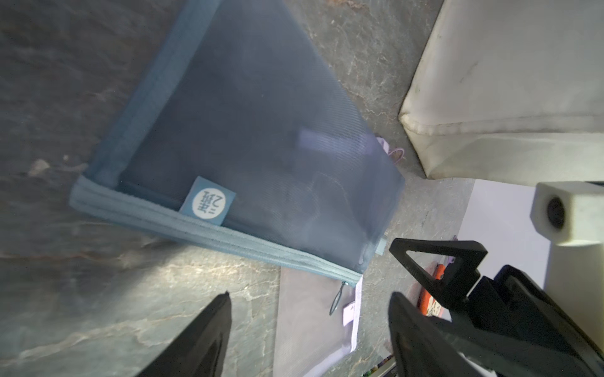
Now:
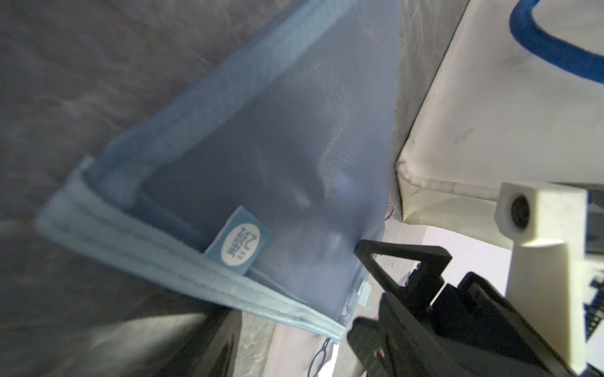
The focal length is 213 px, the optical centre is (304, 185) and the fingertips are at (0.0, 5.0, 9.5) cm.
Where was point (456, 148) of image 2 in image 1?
[460, 87]
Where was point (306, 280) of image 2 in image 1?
[302, 230]
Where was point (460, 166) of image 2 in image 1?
[466, 104]
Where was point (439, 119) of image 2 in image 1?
[444, 60]
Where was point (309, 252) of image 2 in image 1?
[300, 207]
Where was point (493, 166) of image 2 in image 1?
[500, 99]
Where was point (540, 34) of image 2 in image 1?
out of view
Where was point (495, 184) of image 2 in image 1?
[503, 116]
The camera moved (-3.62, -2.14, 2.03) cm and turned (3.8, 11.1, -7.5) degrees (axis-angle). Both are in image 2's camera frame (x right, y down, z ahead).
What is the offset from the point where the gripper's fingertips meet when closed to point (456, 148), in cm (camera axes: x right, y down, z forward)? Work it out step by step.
In image 1: (460, 87)
Lens distortion: small
With the camera's turn undone = (460, 87) rotated by (-3.8, -11.1, 7.5) degrees = (410, 129)
Disparity in x = 410 - 456 = -46 px
Pixels from centre = 410 - 304 = 106 px
Depth = (focal length · move right - pixels from centre · move ahead) / disparity = (213 · (-3.62) - 106 · 2.03) / (-46) = (-771.06 - 215.18) / (-46) = -986.24 / (-46) = 21.4 cm
Right of the camera ≈ 15.3 cm
Down from the camera ≈ -3.5 cm
Offset = (right, down, depth) - fingertips = (15.3, -3.5, 21.4) - (0.0, 5.0, 9.5) = (15.3, -8.5, 11.9) cm
Would closing now pinch that exact spot? no
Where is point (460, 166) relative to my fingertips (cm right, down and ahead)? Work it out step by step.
In image 1: (466, 104)
Lens distortion: small
With the camera's turn undone = (466, 104) rotated by (-3.8, -11.1, 7.5) degrees = (413, 144)
Disparity in x = 413 - 460 = -47 px
Pixels from centre = 413 - 304 = 109 px
Depth = (focal length · move right - pixels from centre · move ahead) / disparity = (213 · (-3.62) - 109 · 2.03) / (-47) = (-771.06 - 221.27) / (-47) = -992.33 / (-47) = 21.1 cm
Right of the camera = (x - centre x) · depth / focal length = (460 - 304) · 21.1 / 213 = 15.5 cm
Down from the camera = (y - centre y) · depth / focal length = (166 - 185) · 21.1 / 213 = -1.9 cm
Offset = (right, down, depth) - fingertips = (15.5, -1.9, 21.1) - (0.0, 5.0, 9.5) = (15.5, -6.9, 11.6) cm
Would closing now pinch that exact spot? no
